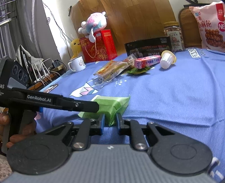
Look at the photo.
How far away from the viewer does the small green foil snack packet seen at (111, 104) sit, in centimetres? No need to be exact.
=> Roughly 15 cm
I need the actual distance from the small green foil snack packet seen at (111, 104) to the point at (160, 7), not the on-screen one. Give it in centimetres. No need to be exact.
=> Roughly 59 cm
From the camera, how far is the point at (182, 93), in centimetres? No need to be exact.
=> Roughly 15 cm
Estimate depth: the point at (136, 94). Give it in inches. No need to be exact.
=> Roughly 8 in
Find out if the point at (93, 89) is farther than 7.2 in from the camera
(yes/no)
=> Yes
